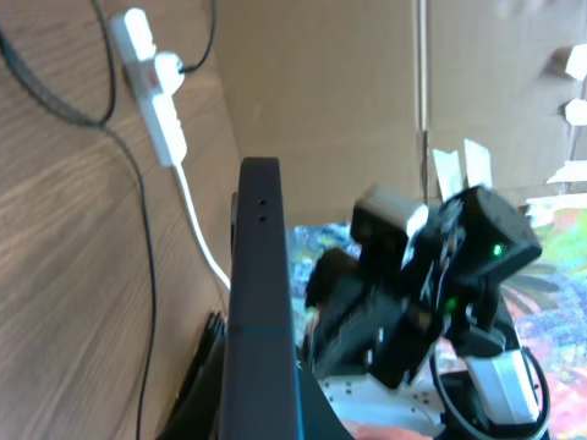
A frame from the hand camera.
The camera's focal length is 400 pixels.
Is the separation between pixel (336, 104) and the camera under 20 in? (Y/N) N
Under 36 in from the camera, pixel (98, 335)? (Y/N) Y
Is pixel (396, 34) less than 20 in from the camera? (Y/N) N
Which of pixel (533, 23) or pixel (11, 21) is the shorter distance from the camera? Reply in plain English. Comparing pixel (533, 23) with pixel (11, 21), the nearer to the camera is pixel (11, 21).
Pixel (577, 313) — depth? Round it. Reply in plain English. The depth at pixel (577, 313) is 43 in.
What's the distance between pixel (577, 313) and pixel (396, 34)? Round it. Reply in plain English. Pixel (577, 313) and pixel (396, 34) are 34 in apart.
